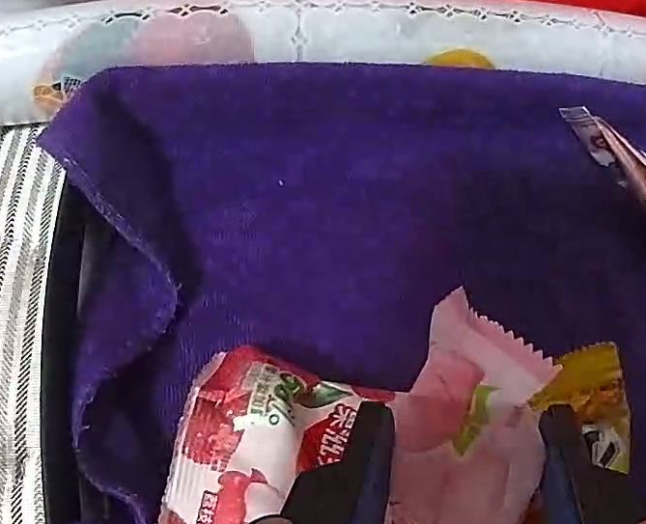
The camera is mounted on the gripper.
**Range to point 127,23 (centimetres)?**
about 18.9 centimetres

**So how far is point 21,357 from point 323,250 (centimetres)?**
about 11.0 centimetres

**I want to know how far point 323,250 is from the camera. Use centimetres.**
about 20.1 centimetres

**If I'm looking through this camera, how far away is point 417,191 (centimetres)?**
about 21.5 centimetres

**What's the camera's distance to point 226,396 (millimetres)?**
about 156 millimetres

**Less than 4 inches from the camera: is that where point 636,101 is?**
no

